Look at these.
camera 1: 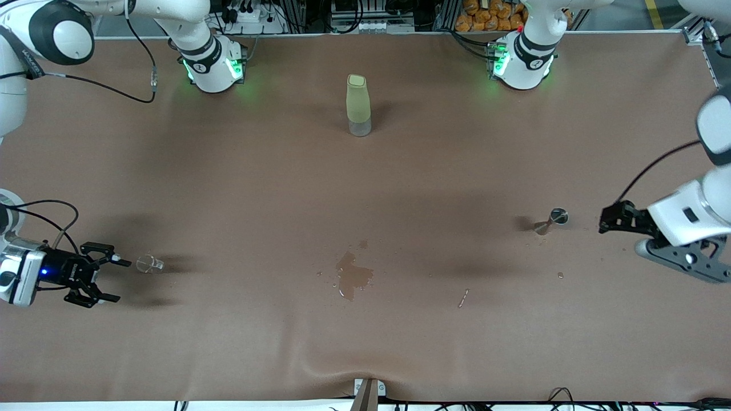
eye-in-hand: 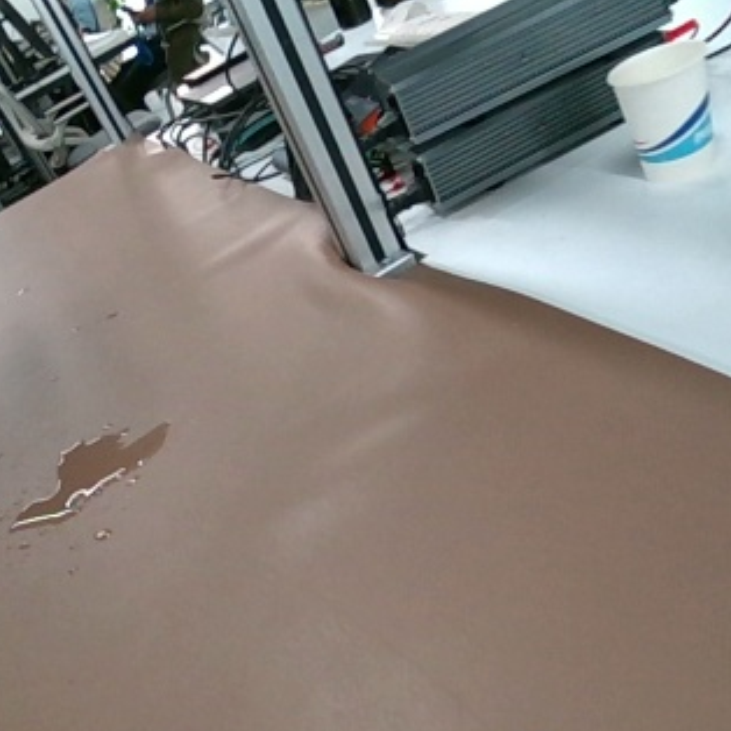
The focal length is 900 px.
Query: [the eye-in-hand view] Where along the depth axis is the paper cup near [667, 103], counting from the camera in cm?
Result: 64 cm.
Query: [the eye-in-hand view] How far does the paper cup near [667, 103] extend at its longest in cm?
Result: 10 cm.
